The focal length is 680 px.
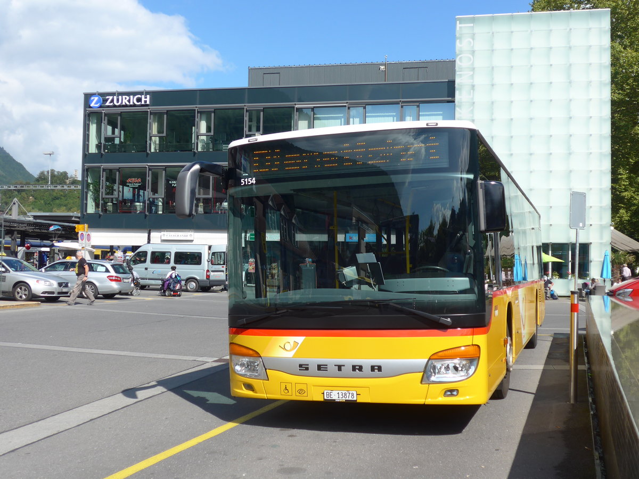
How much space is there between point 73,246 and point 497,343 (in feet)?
136

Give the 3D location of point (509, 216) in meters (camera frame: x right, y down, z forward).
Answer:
(2.39, -0.28, 8.53)

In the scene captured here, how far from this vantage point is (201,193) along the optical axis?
44.1m

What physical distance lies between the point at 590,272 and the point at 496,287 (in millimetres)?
35617

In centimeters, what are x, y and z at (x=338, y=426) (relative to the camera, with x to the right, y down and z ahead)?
(18, 177, 642)

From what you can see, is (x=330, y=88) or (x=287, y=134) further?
(x=330, y=88)

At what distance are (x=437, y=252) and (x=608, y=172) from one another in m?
37.0

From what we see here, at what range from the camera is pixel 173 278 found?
94.2 feet

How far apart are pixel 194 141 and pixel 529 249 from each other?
36.2m

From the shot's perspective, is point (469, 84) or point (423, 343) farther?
point (469, 84)

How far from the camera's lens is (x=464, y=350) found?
18.4ft

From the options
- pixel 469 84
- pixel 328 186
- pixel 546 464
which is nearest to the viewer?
pixel 546 464

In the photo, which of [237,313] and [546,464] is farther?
[237,313]

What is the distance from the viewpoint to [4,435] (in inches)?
243

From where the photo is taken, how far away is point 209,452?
5484mm

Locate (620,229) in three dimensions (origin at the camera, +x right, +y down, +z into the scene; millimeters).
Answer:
(19434, -670, 43781)

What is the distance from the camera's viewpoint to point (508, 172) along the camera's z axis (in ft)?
29.4

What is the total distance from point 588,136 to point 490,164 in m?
35.3

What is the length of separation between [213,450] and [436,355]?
1.99 metres

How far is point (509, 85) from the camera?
1610 inches

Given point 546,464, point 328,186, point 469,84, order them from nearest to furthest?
point 546,464 → point 328,186 → point 469,84

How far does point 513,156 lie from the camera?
40.7 m

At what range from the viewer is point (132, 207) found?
46.0 metres
